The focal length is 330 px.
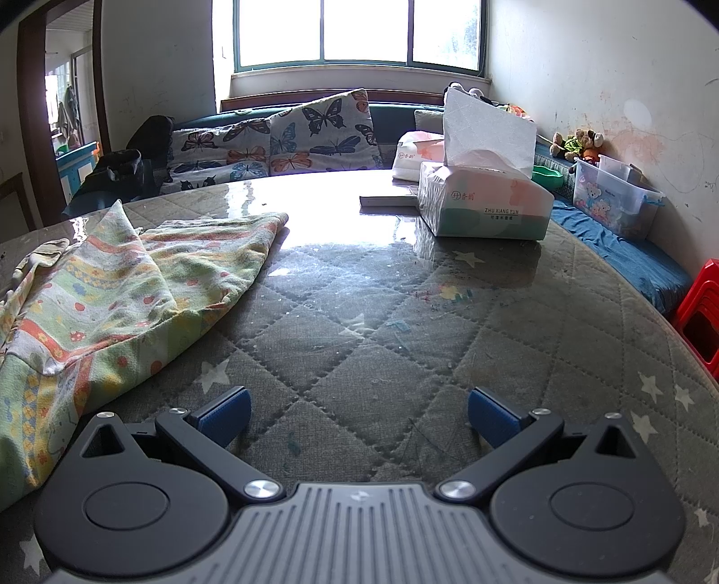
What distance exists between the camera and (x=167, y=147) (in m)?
1.47

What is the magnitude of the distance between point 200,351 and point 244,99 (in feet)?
7.25

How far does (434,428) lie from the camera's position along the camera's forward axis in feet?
0.48

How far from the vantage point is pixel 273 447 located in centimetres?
13.7

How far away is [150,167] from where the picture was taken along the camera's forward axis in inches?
55.20

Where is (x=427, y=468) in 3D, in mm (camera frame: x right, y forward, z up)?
(29, 130, -67)

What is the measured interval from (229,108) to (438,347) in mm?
2247

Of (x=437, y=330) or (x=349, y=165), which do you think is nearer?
(x=437, y=330)

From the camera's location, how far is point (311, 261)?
0.878 feet

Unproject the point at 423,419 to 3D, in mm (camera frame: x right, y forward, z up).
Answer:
(30, 151, -51)

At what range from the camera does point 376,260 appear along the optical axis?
0.887 feet

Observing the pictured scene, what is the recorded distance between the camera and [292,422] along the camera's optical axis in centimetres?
14.8

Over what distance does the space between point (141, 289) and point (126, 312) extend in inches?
1.04

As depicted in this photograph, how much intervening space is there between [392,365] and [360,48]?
2850 millimetres

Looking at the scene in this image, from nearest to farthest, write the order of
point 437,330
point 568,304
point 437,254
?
1. point 437,330
2. point 568,304
3. point 437,254

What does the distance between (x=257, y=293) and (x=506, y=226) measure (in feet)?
0.76

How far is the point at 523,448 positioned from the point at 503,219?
0.878 feet

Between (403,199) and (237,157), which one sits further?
(237,157)

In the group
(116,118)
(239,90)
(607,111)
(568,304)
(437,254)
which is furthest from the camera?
(239,90)

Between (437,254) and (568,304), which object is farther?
(437,254)

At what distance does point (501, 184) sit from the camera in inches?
10.88

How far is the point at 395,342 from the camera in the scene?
0.19m

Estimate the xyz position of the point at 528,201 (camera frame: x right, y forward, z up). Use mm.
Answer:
(162, 279, 106)
